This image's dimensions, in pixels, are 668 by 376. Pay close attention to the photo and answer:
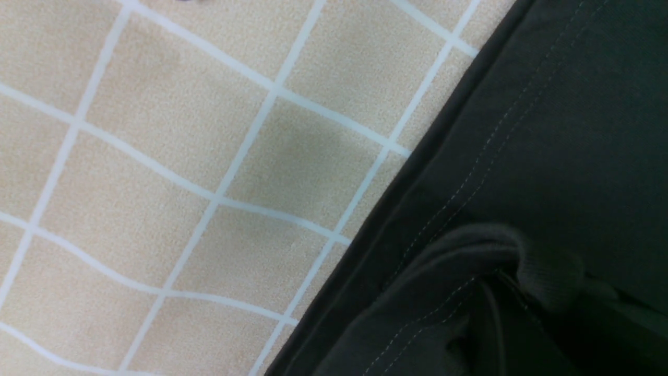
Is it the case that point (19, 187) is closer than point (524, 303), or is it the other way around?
point (524, 303)

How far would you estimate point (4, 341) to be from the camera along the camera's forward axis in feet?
0.534

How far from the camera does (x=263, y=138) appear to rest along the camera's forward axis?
0.153 meters

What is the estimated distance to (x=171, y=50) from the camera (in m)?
0.139

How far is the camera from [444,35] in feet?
0.497

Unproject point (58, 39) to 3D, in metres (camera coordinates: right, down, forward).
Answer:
(-0.078, -0.043, 0.132)

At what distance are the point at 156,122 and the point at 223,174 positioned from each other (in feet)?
0.085

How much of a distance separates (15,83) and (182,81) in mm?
46

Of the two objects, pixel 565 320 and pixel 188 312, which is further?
pixel 188 312

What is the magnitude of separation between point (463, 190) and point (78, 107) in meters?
0.127

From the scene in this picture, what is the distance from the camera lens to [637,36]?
0.157 metres

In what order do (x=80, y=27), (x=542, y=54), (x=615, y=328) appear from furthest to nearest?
1. (x=542, y=54)
2. (x=80, y=27)
3. (x=615, y=328)

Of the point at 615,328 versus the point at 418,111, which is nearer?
the point at 615,328

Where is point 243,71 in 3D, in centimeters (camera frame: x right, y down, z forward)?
(-2.8, -3.7, 14.4)

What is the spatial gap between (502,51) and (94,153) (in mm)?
133

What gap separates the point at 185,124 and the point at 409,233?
0.086 m

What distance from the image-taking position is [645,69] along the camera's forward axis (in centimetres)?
16.2

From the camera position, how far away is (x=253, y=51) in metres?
0.143

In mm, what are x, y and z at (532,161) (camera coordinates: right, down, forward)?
(70, -11, 168)

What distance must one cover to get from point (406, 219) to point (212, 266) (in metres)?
0.071

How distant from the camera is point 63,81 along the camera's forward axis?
136mm

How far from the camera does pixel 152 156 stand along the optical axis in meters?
0.149

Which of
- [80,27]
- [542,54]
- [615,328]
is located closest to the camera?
[615,328]
